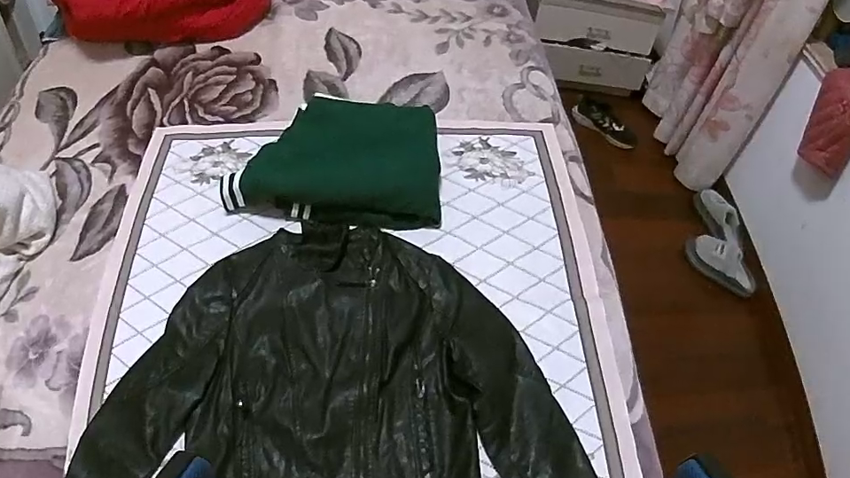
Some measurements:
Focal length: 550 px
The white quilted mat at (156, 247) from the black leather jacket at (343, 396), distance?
457 mm
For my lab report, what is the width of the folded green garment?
358 mm
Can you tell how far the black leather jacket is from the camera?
805 mm
